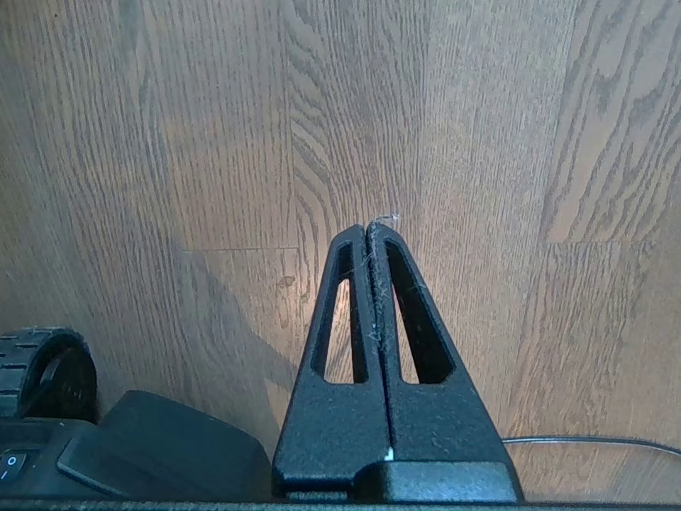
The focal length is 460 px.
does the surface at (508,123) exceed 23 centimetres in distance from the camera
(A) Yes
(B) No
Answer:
(A)
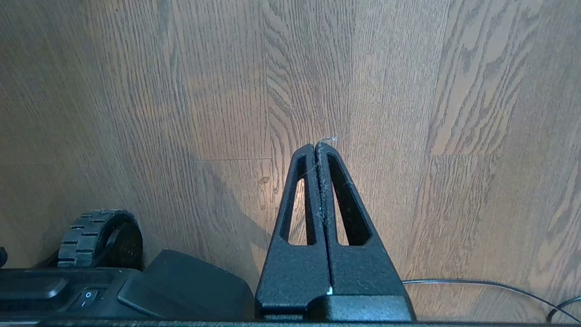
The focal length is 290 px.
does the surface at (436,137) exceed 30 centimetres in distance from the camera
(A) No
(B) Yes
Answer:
(B)
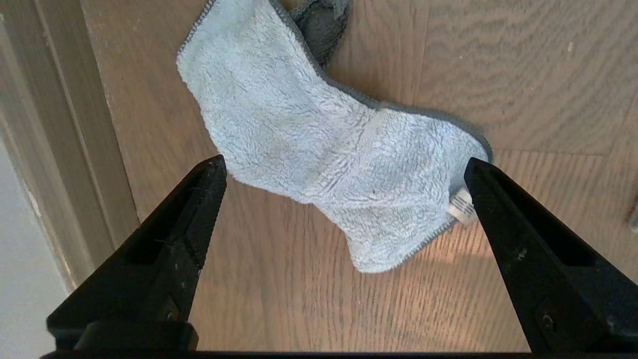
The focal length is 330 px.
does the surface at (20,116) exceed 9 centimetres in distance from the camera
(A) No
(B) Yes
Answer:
(B)
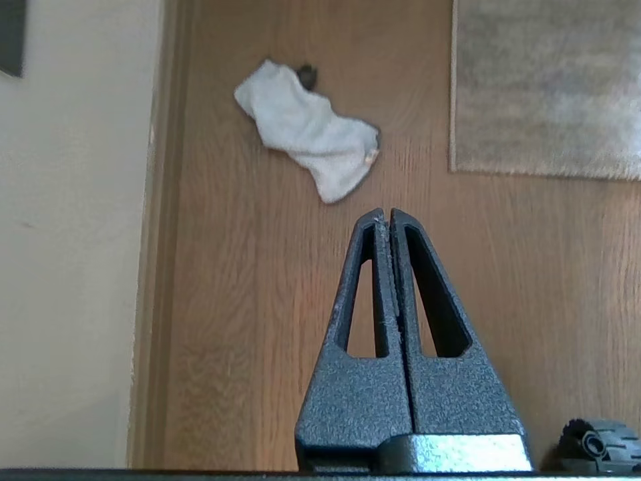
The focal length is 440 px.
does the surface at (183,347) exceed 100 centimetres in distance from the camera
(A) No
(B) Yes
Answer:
(A)
